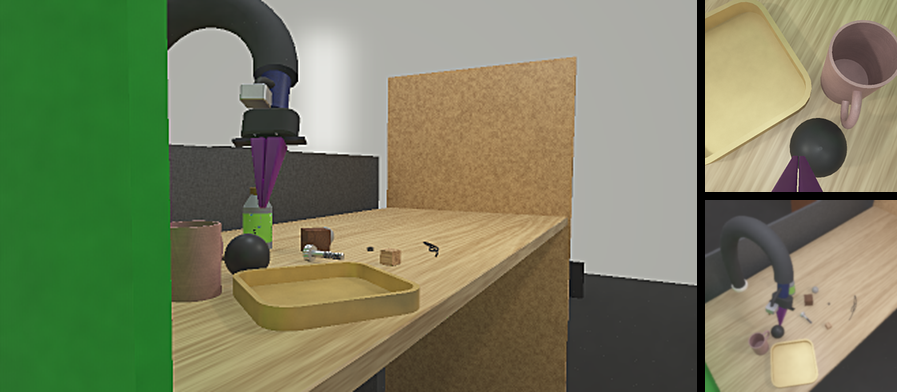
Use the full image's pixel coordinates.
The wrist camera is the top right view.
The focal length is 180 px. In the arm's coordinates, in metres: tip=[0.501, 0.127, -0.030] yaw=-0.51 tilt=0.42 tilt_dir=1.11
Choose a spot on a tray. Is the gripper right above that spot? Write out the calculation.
Tray: pixel (721, 81)
Where the gripper would land: (799, 154)
Error right in the image ~ -0.118 m
Error up in the image ~ 0.092 m
Image right, in the arm's axes = (cos(yaw), sin(yaw)) = (cos(-0.51), sin(-0.51)) = (0.873, -0.488)
Image up, in the arm's axes = (-sin(yaw), cos(yaw)) = (0.488, 0.873)
Move = error right * image right + error up * image up = -0.118 * (0.873, -0.488) + 0.092 * (0.488, 0.873) = (-0.058, 0.138) m
Goal = tip + move = (0.501, 0.127) + (-0.058, 0.138) = (0.443, 0.265) m
Length of the move = sqrt((-0.058)**2 + 0.138**2) = 0.150 m
Lined up (within 0.02 m)? 0.150 >= 0.02, so no
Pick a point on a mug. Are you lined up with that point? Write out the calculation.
Mug: pixel (859, 63)
Where the gripper would land: (799, 154)
Error right in the image ~ 0.083 m
Error up in the image ~ 0.124 m
Image right, in the arm's axes = (cos(yaw), sin(yaw)) = (cos(-0.51), sin(-0.51)) = (0.873, -0.488)
Image up, in the arm's axes = (-sin(yaw), cos(yaw)) = (0.488, 0.873)
Move = error right * image right + error up * image up = 0.083 * (0.873, -0.488) + 0.124 * (0.488, 0.873) = (0.133, 0.068) m
Goal = tip + move = (0.501, 0.127) + (0.133, 0.068) = (0.634, 0.195) m
Length of the move = sqrt(0.133**2 + 0.068**2) = 0.149 m
Lined up (within 0.02 m)? 0.149 >= 0.02, so no
